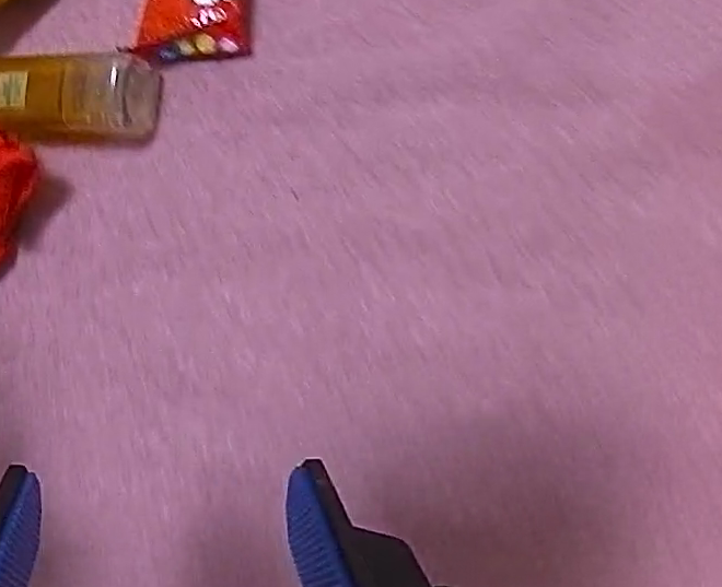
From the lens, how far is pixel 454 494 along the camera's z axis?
19.5 cm

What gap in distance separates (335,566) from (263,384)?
0.395 ft

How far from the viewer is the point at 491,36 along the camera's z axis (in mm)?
229

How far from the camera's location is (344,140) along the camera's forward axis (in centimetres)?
22.7

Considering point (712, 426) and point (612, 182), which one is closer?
point (712, 426)

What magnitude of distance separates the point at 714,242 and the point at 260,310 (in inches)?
6.12

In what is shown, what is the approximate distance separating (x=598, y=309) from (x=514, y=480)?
57 millimetres

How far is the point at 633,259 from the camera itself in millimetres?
205

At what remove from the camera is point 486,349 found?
8.05 inches

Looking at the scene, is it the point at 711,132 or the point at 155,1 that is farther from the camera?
the point at 155,1

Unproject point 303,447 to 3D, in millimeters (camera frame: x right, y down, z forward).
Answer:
(-17, 47, 204)

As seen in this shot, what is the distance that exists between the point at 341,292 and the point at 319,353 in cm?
2.1

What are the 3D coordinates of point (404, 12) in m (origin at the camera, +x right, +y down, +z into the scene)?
(0.021, -0.103, 0.236)

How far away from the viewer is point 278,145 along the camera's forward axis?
23.0 cm

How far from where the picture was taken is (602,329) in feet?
0.66

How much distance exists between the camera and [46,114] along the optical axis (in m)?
0.22

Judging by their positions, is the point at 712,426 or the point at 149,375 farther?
the point at 149,375

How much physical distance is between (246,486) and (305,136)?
4.68 inches

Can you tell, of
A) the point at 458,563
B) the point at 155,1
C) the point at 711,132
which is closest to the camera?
the point at 458,563

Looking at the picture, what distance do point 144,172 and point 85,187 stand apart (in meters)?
0.03

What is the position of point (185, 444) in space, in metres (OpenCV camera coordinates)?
(-0.055, 0.049, 0.208)

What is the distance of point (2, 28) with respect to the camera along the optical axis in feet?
0.86

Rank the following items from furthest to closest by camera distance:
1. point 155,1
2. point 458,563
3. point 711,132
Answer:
point 155,1, point 711,132, point 458,563
